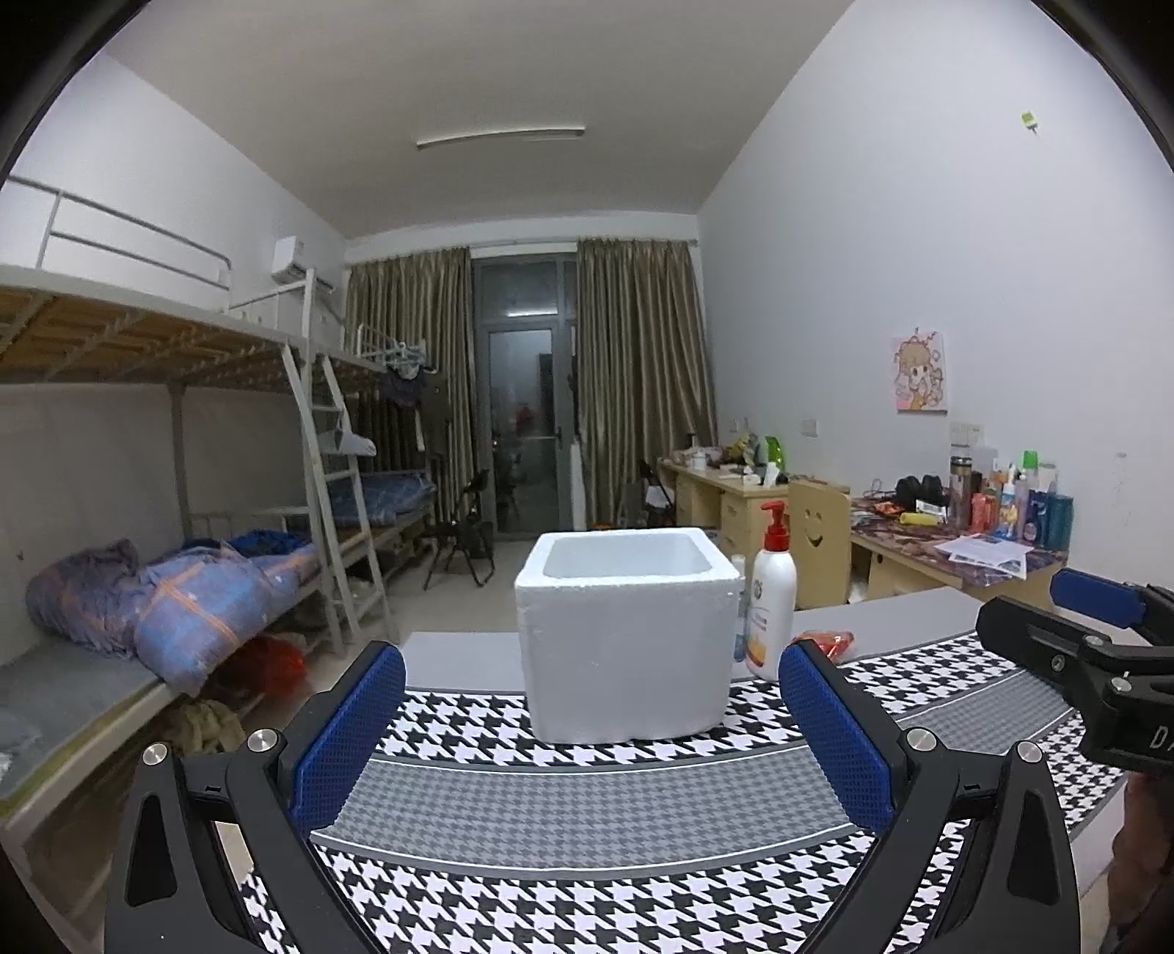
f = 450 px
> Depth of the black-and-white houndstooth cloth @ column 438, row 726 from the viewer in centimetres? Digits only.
38.8
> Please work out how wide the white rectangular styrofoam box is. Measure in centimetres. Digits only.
16.9
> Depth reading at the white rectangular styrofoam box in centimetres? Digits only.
34.0
